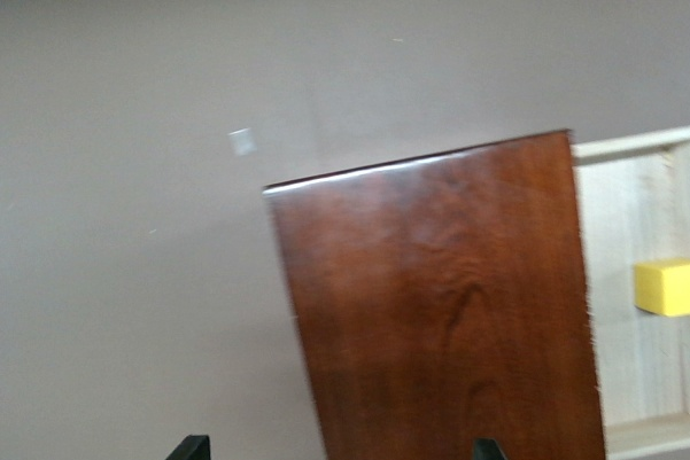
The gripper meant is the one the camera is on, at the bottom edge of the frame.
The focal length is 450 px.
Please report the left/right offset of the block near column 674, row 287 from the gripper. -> 30.7 cm right
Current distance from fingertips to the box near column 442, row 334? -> 23.4 cm
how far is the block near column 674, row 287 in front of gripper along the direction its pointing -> 27.2 cm
